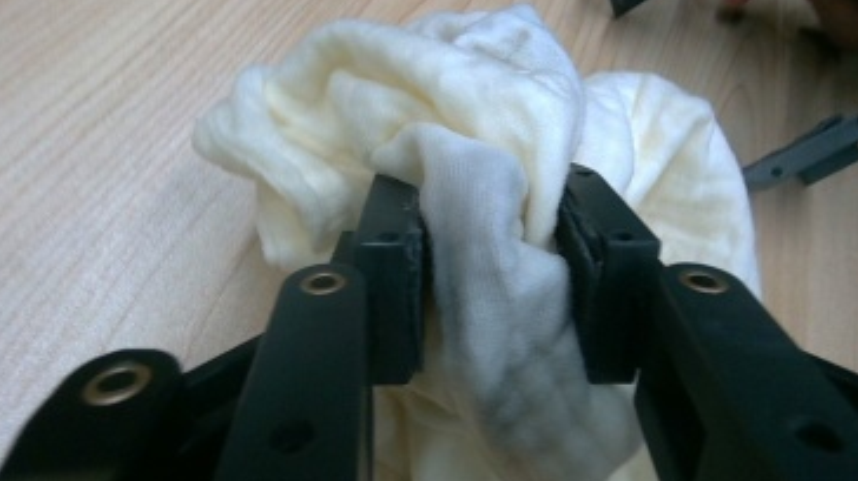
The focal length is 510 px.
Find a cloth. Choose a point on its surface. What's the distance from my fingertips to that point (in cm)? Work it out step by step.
Where the fingertips would meet: pixel (491, 221), depth ≈ 11.2 cm
Cloth: pixel (446, 102), depth ≈ 9.3 cm
Ahead = object depth − fingertip depth = 9.3 − 11.2 = -1.9 cm
Right of the fingertips ≈ -1.0 cm
Down from the fingertips ≈ -2.2 cm
Total distance = √(ahead² + right² + down²) = √((-1.9)² + (-1.0)² + (-2.2)²) = 3.1 cm
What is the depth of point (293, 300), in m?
0.07
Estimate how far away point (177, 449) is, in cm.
5.7
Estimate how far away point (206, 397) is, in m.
0.06
